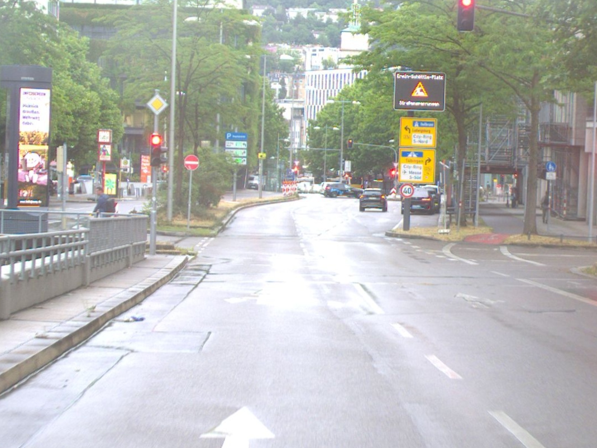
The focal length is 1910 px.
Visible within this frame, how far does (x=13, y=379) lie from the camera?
15.5m

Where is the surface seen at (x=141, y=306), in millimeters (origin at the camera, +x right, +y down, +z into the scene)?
(-2257, 1172, 27515)

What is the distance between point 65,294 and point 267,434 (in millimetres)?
14863

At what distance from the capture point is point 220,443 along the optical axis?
1206 cm

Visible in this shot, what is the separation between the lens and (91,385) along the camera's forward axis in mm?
15853

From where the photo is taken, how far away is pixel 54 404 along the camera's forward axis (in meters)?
14.5

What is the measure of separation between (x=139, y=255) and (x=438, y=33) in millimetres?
32310

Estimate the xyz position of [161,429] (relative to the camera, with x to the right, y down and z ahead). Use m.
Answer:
(-0.91, 1.36, 12.77)

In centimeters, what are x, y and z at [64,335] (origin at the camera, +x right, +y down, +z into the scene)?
(-237, 112, 1941)

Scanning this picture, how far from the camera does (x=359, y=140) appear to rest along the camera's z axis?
78747mm

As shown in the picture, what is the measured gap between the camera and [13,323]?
2062 centimetres

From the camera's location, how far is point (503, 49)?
2677 inches

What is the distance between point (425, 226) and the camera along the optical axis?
76.1m

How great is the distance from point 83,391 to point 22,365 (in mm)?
1089

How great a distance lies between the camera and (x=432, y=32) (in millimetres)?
71401
